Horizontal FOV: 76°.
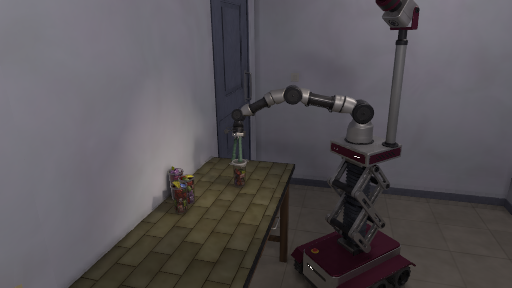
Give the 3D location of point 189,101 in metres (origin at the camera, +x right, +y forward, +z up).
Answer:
(-0.411, 2.030, 0.263)

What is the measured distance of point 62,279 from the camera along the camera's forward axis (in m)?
1.17

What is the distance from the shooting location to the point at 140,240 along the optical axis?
4.805ft

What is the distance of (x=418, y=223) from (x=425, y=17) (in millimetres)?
1817

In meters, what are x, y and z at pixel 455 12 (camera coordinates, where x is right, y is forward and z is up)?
(1.705, 2.809, 1.124)

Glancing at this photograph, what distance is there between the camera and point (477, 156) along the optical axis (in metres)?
3.12

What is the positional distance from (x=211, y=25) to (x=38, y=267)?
1749mm

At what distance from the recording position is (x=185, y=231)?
1.53 metres

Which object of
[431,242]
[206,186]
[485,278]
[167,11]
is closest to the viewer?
[167,11]

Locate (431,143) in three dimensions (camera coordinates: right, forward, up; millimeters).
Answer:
(1706, 3195, 5)

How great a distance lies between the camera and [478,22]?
2.79 m

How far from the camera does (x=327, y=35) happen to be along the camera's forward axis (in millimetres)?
3133

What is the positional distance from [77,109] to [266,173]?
1.23m

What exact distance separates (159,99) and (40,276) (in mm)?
933

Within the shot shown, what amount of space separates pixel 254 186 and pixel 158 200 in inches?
21.79

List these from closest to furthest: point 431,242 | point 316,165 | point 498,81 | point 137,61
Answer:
point 137,61
point 431,242
point 498,81
point 316,165

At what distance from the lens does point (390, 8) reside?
1542mm

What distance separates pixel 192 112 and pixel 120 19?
2.620 ft

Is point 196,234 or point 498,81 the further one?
point 498,81

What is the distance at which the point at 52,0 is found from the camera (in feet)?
3.45

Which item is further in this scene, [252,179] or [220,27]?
[220,27]

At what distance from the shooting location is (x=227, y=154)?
2.79 meters

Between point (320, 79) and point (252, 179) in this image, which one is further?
point (320, 79)
